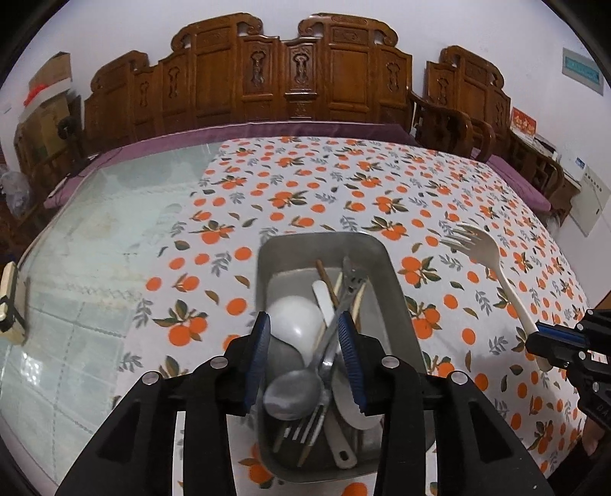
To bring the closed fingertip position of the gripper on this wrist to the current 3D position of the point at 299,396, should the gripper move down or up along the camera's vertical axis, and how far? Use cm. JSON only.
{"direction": "down", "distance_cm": 6.3}

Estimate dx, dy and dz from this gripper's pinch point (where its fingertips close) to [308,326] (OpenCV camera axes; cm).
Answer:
(0.3, 2.3, 6.6)

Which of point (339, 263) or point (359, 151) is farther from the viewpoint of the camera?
point (359, 151)

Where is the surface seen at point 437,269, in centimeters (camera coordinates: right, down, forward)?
(17.2, 1.3, 27.0)

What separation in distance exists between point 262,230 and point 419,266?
0.694 feet

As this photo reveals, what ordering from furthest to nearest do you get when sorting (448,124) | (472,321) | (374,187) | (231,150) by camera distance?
1. (448,124)
2. (231,150)
3. (374,187)
4. (472,321)

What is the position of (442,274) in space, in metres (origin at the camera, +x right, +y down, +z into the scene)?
(0.177, 0.020, 0.265)

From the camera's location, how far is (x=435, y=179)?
0.440 metres

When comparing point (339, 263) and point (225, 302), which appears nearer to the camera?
point (225, 302)

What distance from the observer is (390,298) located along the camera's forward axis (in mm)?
209

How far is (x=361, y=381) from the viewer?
0.071m

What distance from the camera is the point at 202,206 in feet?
1.141

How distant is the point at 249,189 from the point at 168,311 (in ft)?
0.799

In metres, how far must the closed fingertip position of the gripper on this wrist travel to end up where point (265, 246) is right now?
0.106

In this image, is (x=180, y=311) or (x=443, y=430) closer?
(x=443, y=430)

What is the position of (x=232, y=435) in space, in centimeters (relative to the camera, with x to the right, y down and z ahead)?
(-6.0, 14.6, 14.8)

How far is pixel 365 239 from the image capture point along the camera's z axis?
22.7cm

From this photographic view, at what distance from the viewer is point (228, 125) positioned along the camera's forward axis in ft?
3.269

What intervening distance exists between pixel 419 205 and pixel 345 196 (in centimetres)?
13.2

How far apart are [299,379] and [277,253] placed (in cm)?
12.4

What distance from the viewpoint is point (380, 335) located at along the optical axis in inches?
8.35

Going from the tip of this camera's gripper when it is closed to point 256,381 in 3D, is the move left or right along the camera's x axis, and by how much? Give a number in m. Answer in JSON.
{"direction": "left", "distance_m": 0.018}

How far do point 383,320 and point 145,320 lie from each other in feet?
0.846

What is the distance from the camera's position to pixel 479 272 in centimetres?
26.8

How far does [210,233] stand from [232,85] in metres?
1.089

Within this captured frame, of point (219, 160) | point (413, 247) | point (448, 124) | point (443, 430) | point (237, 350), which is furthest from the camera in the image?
point (448, 124)

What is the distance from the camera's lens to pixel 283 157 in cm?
46.8
